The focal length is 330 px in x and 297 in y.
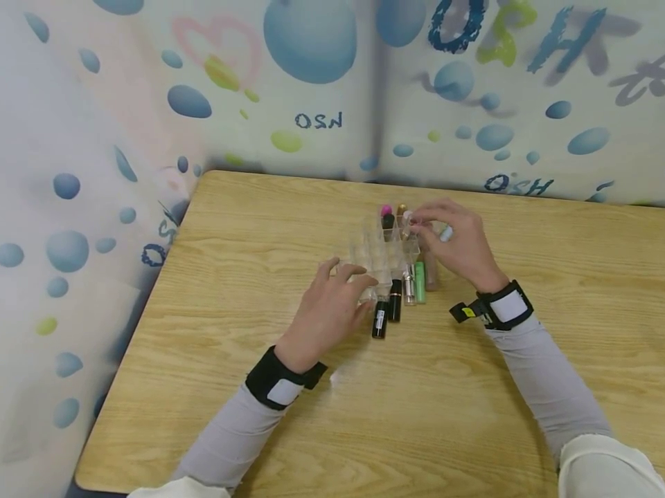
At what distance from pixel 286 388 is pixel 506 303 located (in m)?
0.295

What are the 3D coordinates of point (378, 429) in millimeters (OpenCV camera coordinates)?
(67, 290, 469)

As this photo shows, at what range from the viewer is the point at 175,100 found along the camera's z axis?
571 mm

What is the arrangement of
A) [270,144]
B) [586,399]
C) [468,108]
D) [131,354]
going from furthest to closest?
[270,144] → [131,354] → [468,108] → [586,399]

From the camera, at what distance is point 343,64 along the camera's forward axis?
45.1 centimetres

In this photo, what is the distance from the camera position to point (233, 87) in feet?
1.718

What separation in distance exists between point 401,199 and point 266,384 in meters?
0.433

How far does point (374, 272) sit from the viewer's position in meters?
0.565

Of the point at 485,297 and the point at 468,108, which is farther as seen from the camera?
the point at 468,108

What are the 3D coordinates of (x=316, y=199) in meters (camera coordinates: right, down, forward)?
(-0.030, -0.110, 0.662)

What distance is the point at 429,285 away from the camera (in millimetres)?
558

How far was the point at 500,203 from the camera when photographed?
642 millimetres

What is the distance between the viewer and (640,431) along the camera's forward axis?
43.4 centimetres

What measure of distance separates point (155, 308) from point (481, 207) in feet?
2.061

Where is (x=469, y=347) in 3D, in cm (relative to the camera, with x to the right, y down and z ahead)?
(22.2, 17.7, 51.2)

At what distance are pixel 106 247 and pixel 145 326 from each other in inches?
6.12

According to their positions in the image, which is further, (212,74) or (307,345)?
(212,74)

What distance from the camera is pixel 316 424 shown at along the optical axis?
48.2cm

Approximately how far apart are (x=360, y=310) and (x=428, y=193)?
13.25 inches

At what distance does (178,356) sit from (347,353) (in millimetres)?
262

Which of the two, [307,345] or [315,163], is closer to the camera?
[307,345]

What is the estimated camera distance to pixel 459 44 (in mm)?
419

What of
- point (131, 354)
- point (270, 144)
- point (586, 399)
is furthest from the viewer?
point (270, 144)
